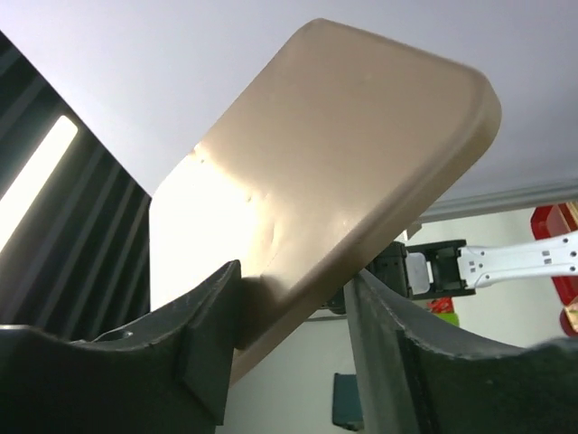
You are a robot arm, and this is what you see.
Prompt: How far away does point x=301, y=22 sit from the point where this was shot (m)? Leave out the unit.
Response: 0.498

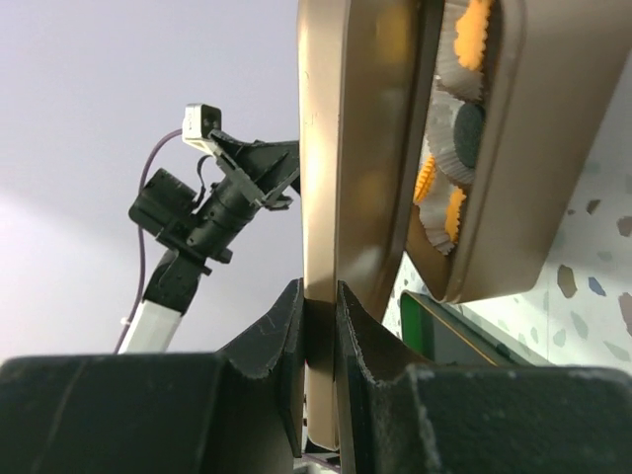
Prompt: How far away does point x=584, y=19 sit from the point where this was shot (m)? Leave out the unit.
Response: 0.158

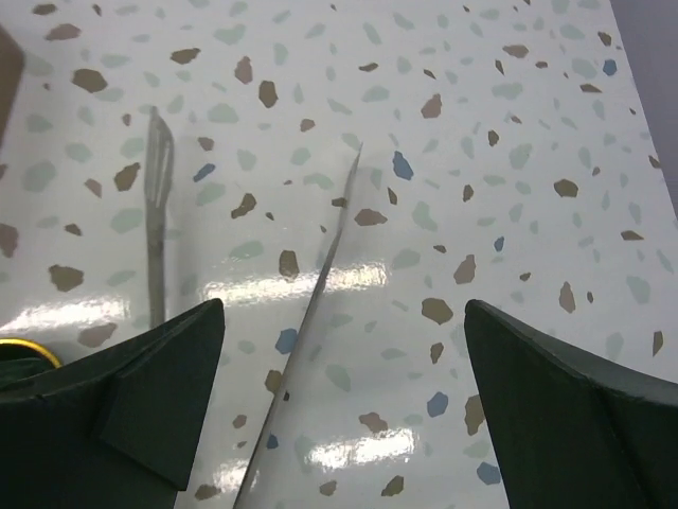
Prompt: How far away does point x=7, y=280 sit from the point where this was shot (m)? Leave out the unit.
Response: 0.232

